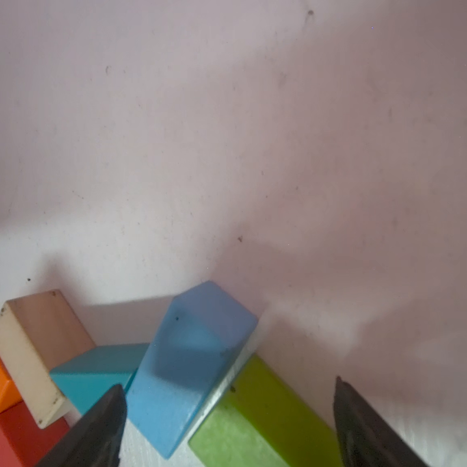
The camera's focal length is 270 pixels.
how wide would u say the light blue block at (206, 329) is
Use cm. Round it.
It measures about 3 cm.
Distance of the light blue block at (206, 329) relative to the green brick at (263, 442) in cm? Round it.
Around 4 cm, point to point.
